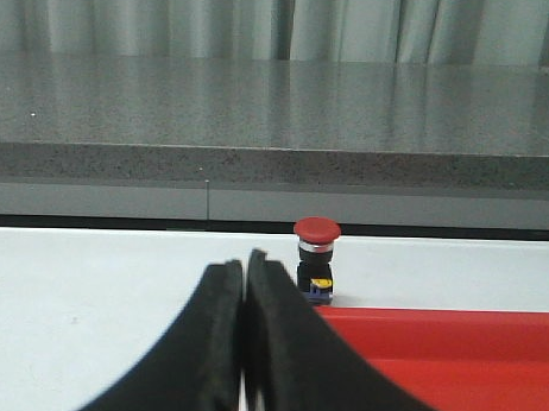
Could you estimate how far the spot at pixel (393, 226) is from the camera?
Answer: 65.4 cm
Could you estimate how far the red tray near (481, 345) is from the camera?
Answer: 45.0 cm
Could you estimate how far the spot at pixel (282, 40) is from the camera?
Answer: 119.6 cm
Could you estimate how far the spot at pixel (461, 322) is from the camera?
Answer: 44.8 cm
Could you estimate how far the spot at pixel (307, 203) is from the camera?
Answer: 63.8 cm
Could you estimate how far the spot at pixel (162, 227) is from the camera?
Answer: 64.6 cm
